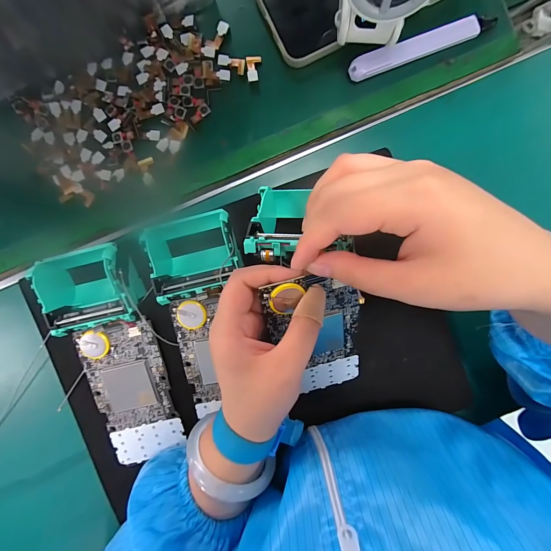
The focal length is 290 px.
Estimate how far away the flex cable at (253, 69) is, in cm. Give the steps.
Endpoints: (253, 56), (255, 82)
Actual size ≈ 2.1 cm
Apparent size = √((255 - 253)² + (82 - 56)²) = 26 px
Distance from the camera = focal length × actual size / apparent size = 290 × 2.1 / 26 = 23.4 cm
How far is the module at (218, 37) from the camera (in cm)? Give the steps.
Endpoints: (225, 21), (211, 47)
Actual size ≈ 2.4 cm
Apparent size = √((225 - 211)² + (47 - 21)²) = 30 px
Distance from the camera = focal length × actual size / apparent size = 290 × 2.4 / 30 = 23.2 cm
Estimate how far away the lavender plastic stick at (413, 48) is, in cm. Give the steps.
Endpoints: (348, 74), (495, 19)
Actual size ≈ 13.1 cm
Apparent size = √((495 - 348)² + (74 - 19)²) = 157 px
Distance from the camera = focal length × actual size / apparent size = 290 × 13.1 / 157 = 24.2 cm
